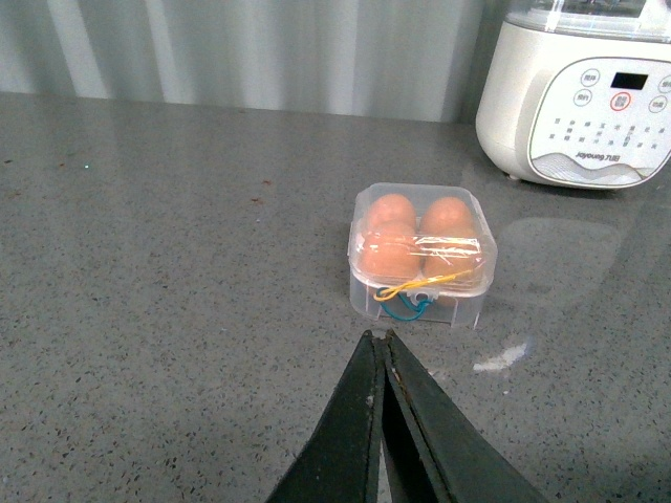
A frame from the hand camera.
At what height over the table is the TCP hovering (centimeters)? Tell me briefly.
To bring its tips level with the table, the hand must descend 13.1 cm.
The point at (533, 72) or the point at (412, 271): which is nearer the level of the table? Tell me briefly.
The one that's lower is the point at (412, 271).
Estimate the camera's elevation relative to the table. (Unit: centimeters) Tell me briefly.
The camera is 20.6 cm above the table.
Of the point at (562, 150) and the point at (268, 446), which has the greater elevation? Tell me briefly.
Of the point at (562, 150) and the point at (268, 446), the point at (562, 150) is higher.
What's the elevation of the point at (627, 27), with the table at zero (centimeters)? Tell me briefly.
Measured up from the table, the point at (627, 27) is at 17.5 cm.
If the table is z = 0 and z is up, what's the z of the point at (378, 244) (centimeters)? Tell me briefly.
Measured up from the table, the point at (378, 244) is at 5.4 cm.
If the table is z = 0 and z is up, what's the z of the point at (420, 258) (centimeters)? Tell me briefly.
Measured up from the table, the point at (420, 258) is at 5.0 cm.
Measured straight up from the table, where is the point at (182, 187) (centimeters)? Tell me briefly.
Relative to the table, the height of the point at (182, 187) is 0.0 cm.
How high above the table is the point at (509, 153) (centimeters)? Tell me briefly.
Measured up from the table, the point at (509, 153) is at 3.9 cm.
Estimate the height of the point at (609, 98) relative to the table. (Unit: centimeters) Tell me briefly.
Relative to the table, the height of the point at (609, 98) is 11.5 cm.
